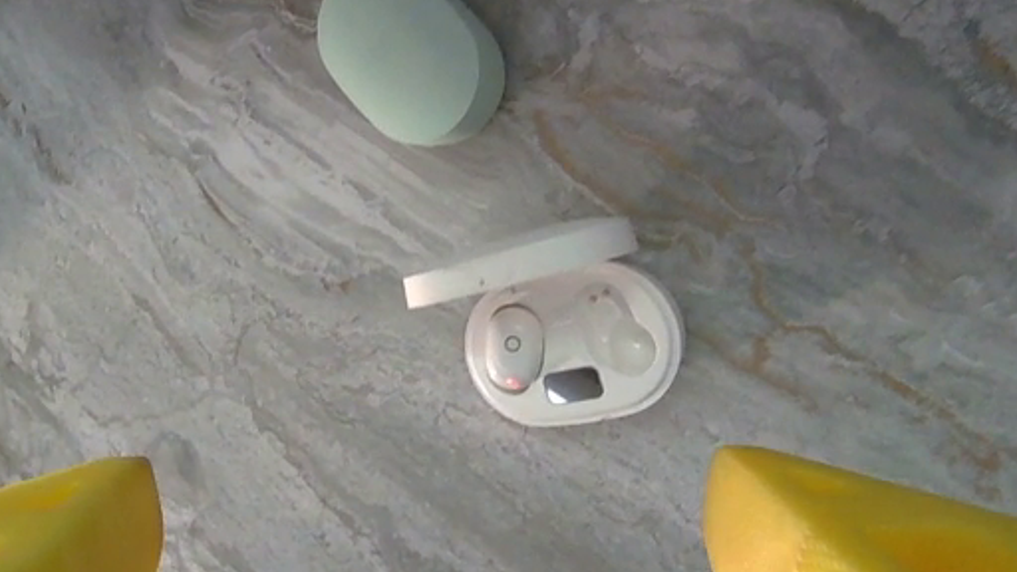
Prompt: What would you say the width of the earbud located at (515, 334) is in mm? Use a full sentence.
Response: To fit around the earbud located at (515, 334), the fingers should spread 15 mm.

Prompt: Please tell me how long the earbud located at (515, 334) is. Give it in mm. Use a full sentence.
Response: In the real world, the longest dimension of the earbud located at (515, 334) is about 22 mm.

